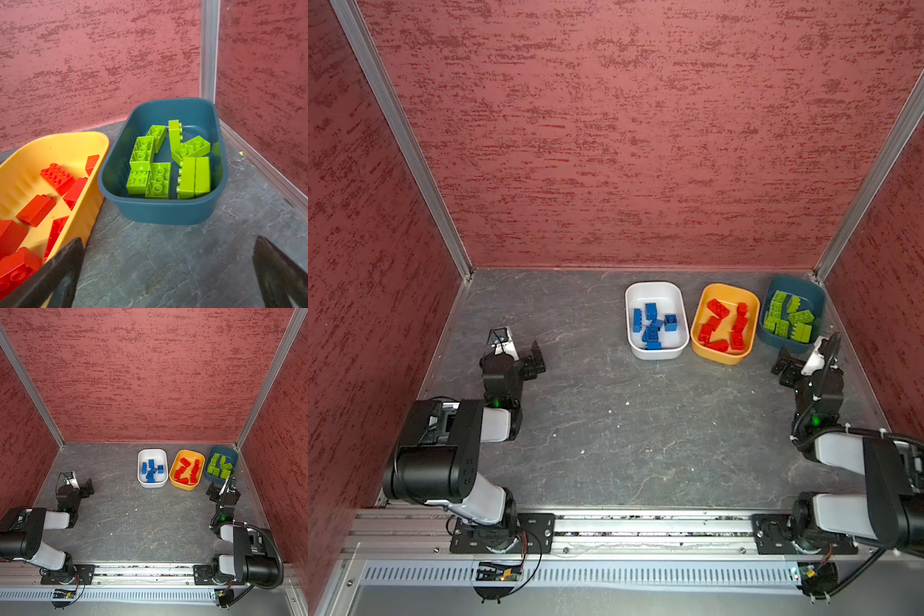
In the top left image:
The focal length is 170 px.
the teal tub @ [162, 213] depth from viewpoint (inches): 7.8
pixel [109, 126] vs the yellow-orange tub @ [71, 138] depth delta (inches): 5.1
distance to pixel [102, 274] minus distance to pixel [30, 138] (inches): -10.7
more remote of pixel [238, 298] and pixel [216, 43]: pixel [216, 43]
